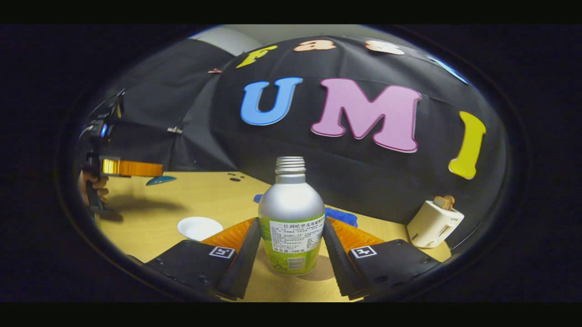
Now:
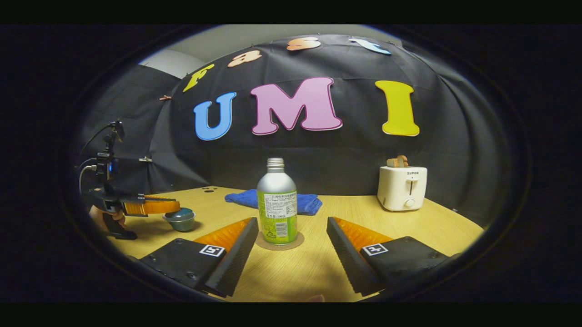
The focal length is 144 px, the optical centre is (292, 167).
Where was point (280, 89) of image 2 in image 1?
[359, 88]
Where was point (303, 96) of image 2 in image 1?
[385, 105]
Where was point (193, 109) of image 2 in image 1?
[244, 87]
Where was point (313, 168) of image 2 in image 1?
[368, 188]
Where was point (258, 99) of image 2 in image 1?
[329, 92]
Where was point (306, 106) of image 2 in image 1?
[385, 117]
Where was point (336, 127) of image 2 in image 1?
[409, 151]
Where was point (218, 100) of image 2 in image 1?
[278, 82]
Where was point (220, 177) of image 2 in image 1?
[253, 167]
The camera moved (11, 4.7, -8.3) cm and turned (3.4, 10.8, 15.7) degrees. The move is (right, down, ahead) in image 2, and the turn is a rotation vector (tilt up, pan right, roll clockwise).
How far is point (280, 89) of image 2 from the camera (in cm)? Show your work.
Match in image 1: (359, 88)
Lens distortion: too large to triangulate
Estimated depth ≈ 53.1 cm
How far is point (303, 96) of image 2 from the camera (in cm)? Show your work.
Match in image 1: (385, 105)
Lens distortion: too large to triangulate
Estimated depth ≈ 51.7 cm
